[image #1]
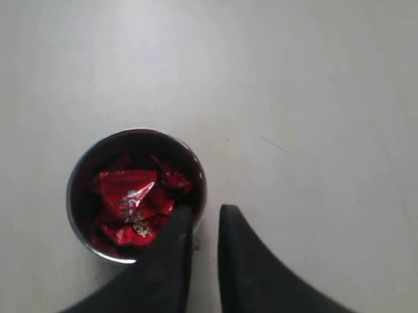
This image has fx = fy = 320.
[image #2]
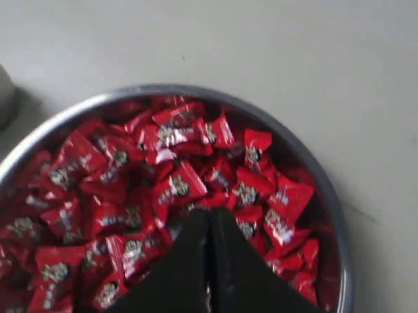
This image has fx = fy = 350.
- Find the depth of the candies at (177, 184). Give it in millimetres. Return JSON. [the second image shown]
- {"result_mm": 238}
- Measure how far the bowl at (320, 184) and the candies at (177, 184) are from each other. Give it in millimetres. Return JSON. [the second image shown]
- {"result_mm": 93}
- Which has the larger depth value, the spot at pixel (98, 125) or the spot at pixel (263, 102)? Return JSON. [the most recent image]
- {"result": "spot at pixel (263, 102)"}
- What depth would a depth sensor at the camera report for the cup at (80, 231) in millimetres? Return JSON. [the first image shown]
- {"result_mm": 149}
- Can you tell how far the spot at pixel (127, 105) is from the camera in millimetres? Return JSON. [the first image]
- {"result_mm": 248}
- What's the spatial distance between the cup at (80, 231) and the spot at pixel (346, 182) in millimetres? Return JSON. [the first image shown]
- {"result_mm": 195}
